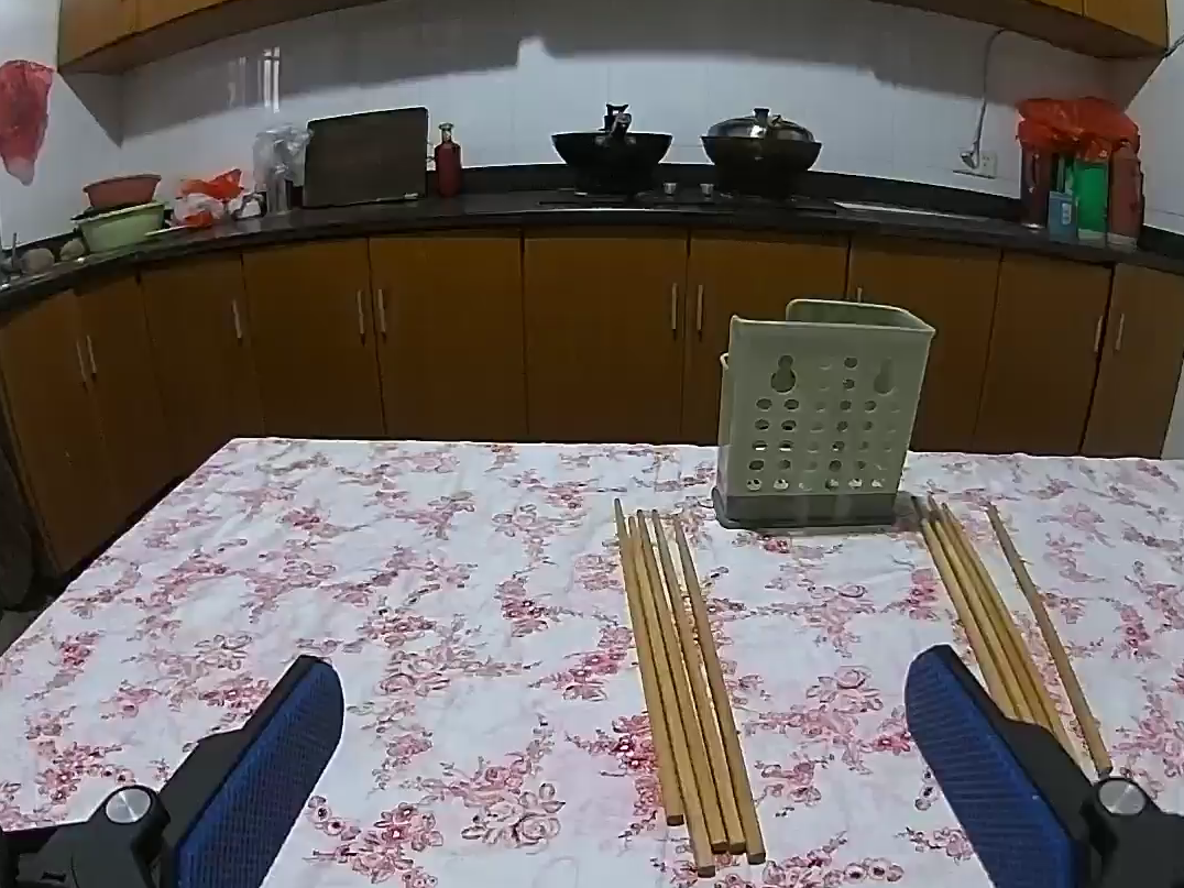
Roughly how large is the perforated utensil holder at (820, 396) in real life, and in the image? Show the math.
Actual size ≈ 15.8 cm
Edge pixels: (819, 525), (830, 301)
Apparent size = √((830 − 819)² + (525 − 301)²) = 224 px
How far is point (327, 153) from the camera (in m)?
1.88
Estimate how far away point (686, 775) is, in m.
0.26
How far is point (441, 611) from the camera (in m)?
0.37
